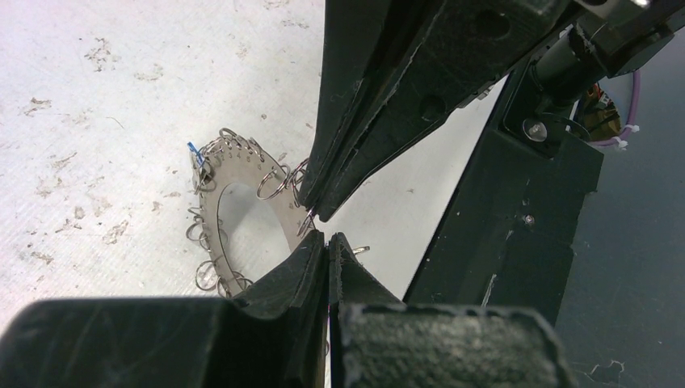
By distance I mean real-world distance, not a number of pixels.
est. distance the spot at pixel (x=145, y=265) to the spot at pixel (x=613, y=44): 43.7 cm
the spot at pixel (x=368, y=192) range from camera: 32.7 cm
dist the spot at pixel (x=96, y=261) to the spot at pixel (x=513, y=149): 40.1 cm
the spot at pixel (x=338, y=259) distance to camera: 10.7 cm
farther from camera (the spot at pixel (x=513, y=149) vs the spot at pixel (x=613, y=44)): The spot at pixel (x=513, y=149)
